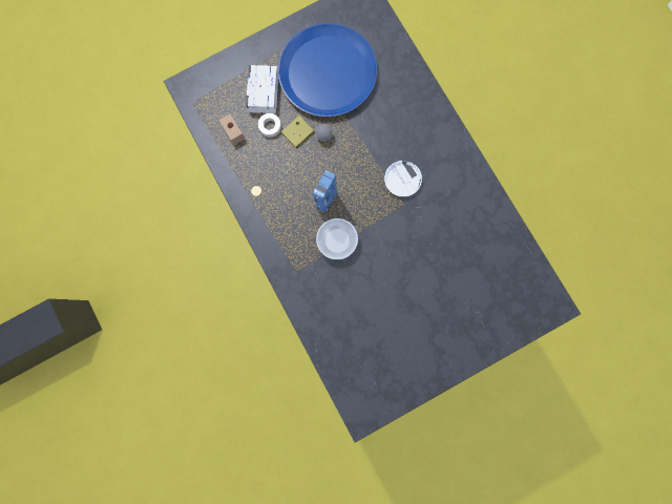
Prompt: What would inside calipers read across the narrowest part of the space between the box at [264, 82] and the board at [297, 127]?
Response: about 4.8 cm

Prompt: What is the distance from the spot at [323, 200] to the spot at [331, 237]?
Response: about 13.6 cm

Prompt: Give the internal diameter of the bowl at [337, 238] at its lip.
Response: about 9.3 cm

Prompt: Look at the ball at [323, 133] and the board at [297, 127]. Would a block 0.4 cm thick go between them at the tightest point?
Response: yes

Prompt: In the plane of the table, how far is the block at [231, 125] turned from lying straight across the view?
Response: about 59 deg

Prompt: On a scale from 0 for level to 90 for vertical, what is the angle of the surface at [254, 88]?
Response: about 0 deg

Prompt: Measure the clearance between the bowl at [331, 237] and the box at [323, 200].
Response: about 2.6 cm

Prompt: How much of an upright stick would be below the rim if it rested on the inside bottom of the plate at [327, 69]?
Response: about 1.6 cm

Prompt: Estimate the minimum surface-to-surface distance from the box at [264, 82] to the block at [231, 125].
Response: about 4.3 cm

